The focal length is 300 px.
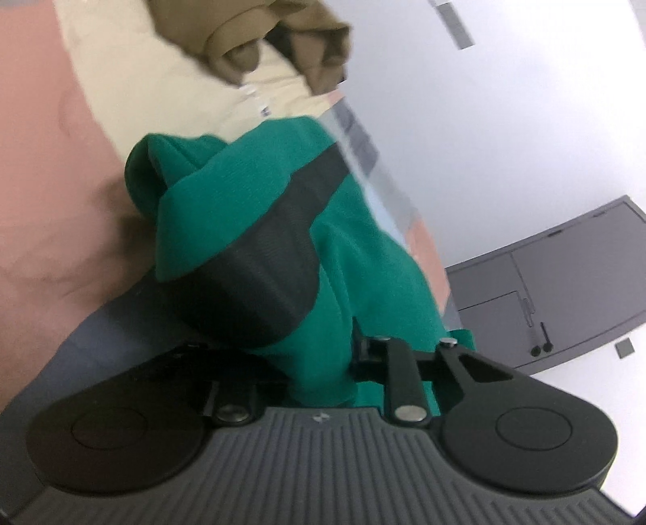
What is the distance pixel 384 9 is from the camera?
105.7cm

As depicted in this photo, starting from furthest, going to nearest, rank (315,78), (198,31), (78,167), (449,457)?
1. (315,78)
2. (198,31)
3. (78,167)
4. (449,457)

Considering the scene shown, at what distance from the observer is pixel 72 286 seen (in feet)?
0.384

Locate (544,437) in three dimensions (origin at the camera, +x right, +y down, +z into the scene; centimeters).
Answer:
(4.7, 3.8, 4.4)

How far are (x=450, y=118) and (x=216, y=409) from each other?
5.436ft

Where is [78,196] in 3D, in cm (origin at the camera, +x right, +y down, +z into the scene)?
(-14.3, -3.8, 12.7)

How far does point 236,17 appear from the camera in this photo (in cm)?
22.4

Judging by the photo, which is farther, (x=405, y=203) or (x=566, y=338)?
(x=566, y=338)

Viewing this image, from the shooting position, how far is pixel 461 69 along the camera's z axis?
1169 mm

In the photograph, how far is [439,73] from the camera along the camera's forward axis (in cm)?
121.6

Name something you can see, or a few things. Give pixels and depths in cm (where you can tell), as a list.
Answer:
- green hoodie [250,194]
- brown garment [258,36]: 26.2 cm
- grey door [565,290]: 121.6 cm
- patchwork bedspread [36,194]

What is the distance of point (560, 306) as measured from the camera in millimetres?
1182

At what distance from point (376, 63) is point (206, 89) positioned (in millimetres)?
1355

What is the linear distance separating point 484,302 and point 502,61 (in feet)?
4.322

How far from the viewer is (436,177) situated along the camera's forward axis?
1.594 meters

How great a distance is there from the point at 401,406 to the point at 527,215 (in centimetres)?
197.8

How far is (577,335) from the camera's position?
101.2 cm

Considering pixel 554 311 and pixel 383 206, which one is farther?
pixel 554 311
